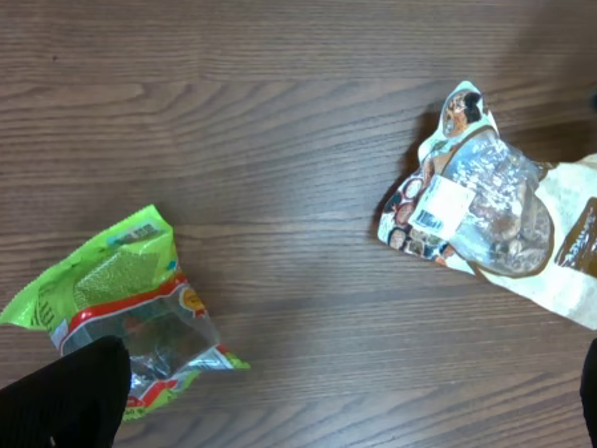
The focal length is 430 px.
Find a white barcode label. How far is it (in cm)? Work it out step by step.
Pixel: (438, 216)
Opposite edges: (428, 233), (455, 184)
Span in the image = √((455 - 428)² + (233 - 184)²) = 56 px
Real span ≈ 4.7 cm
Depth = focal length × real span / span in the image = 430 × 4.7 / 56 = 36.1 cm
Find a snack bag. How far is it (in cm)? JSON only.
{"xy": [524, 222], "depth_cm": 37.3}
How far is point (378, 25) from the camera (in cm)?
40.0
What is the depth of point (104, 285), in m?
0.30
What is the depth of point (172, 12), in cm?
37.3
